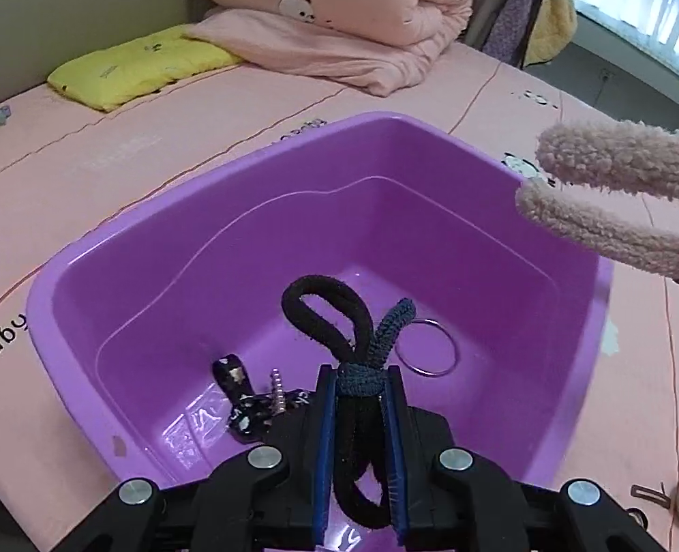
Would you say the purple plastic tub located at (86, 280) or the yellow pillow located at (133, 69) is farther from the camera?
the yellow pillow
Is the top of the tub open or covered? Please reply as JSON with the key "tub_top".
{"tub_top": "open"}
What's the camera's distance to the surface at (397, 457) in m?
0.083 m
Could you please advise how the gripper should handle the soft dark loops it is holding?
Pinch them gently but firmly at the bunched middle so they don't slip out or get overstretched.
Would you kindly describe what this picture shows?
A black gripper holds dark fabric loops over a purple tub with a few small items in it, set on a pink patterned bed sheet with a yellow pillow and pink bedding behind.
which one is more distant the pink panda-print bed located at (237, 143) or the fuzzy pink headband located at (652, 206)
the fuzzy pink headband
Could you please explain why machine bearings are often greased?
Grease reduces friction and wear between the moving parts, helping the bearings last longer.
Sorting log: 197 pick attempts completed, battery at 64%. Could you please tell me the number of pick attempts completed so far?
197 pick attempts
